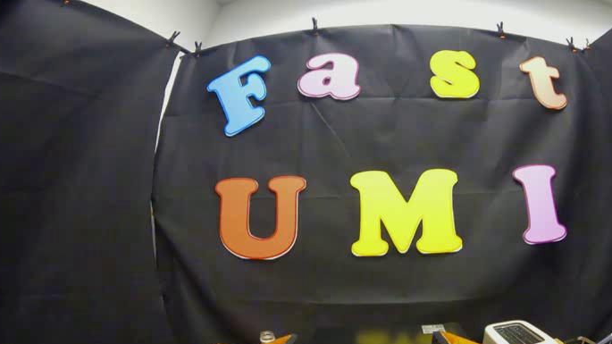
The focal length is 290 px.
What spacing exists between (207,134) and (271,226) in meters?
0.460

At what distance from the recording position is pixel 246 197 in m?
0.928

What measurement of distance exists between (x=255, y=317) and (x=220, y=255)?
0.837 ft

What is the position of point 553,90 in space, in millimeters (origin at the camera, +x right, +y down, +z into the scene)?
(866, -399, 723)

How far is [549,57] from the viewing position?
0.759 meters

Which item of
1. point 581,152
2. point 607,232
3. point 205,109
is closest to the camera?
point 607,232

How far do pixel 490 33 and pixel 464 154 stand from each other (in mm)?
691

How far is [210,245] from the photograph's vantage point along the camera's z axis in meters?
0.887

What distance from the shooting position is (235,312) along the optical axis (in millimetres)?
810

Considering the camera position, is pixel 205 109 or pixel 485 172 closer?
pixel 485 172

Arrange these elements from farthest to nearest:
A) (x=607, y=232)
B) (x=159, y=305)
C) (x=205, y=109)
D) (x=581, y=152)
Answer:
(x=205, y=109) → (x=159, y=305) → (x=581, y=152) → (x=607, y=232)

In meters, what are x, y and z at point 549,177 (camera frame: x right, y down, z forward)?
(0.771, -0.015, 0.675)

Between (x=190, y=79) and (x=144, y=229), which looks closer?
(x=144, y=229)

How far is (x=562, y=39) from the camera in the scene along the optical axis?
0.813 metres

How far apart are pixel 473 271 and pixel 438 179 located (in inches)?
13.62

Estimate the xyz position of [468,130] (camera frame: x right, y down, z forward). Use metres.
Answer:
(0.534, -0.177, 0.846)

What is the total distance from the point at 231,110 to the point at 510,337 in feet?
3.793

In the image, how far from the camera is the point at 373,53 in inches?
40.22

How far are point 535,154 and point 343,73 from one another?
75.9 cm

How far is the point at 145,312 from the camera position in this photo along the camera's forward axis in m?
0.756

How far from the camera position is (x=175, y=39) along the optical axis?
1.139 m

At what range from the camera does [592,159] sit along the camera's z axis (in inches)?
23.12
